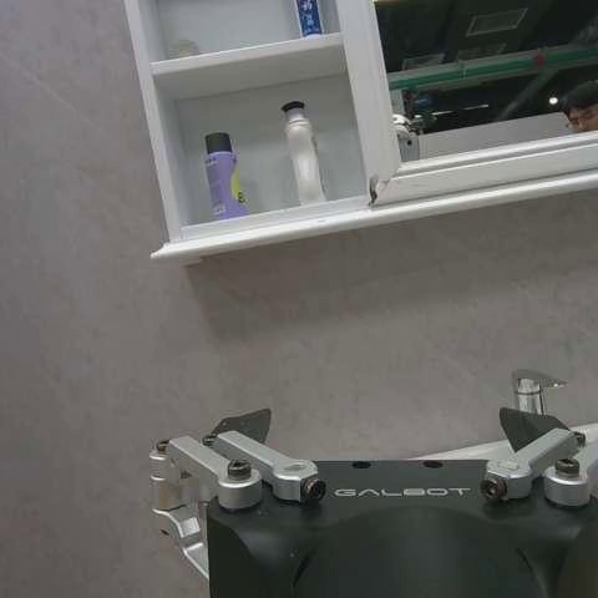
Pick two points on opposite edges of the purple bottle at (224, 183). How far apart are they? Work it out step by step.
Actual span ≈ 11.7 cm
Edge pixels: (213, 133), (232, 217)
Apparent span = √((232 - 213)² + (217 - 133)²) = 86 px
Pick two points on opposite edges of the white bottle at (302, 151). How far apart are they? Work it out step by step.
Actual span ≈ 14.0 cm
Edge pixels: (293, 103), (313, 202)
Apparent span = √((313 - 293)² + (202 - 103)²) = 101 px
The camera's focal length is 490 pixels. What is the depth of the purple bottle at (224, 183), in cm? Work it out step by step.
Depth = focal length · actual span / apparent span = 490 · 11.7 / 86 = 66.7 cm
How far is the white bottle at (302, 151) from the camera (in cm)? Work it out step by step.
Depth = focal length · actual span / apparent span = 490 · 14.0 / 101 = 67.9 cm
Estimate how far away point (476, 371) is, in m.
0.776
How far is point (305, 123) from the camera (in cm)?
67.0
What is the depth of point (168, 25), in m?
0.727
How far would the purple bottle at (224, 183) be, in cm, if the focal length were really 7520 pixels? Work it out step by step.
Depth = focal length · actual span / apparent span = 7520 · 11.7 / 86 = 1023.1 cm
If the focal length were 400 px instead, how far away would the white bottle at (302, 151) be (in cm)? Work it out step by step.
Depth = focal length · actual span / apparent span = 400 · 14.0 / 101 = 55.4 cm
